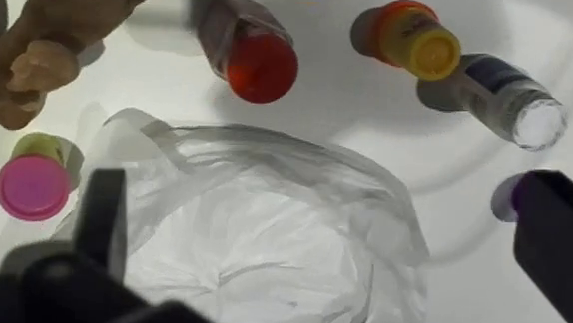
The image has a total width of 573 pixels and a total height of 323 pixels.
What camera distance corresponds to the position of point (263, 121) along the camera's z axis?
0.571 m

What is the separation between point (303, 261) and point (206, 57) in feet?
0.658

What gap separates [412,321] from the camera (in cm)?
60.7

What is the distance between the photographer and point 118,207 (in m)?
0.136

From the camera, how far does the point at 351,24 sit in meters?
0.552

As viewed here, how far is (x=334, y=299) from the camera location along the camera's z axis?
2.135 feet

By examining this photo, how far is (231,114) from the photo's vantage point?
1.844 feet

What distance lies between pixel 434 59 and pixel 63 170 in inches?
10.51

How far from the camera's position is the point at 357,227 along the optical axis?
0.614 meters

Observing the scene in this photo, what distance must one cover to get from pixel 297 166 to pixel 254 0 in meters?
0.125

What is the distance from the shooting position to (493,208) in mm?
656

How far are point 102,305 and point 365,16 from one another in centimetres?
47.2

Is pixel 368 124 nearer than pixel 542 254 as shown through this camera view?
No

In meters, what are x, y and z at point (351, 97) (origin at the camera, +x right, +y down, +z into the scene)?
(0.050, -0.050, 0.579)

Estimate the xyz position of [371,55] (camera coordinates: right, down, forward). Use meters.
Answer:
(0.064, -0.081, 0.564)

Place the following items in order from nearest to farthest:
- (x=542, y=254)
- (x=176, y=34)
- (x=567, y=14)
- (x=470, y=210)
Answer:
1. (x=542, y=254)
2. (x=176, y=34)
3. (x=567, y=14)
4. (x=470, y=210)

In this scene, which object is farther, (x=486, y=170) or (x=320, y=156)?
(x=486, y=170)

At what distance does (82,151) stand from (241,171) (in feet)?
0.414

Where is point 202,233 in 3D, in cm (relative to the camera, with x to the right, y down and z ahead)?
(-6.9, 5.8, 59.6)

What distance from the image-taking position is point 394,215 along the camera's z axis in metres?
0.566

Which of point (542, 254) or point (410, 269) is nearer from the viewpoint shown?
point (542, 254)

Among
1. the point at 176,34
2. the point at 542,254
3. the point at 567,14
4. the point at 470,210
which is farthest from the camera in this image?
the point at 470,210

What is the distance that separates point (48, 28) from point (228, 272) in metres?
0.266
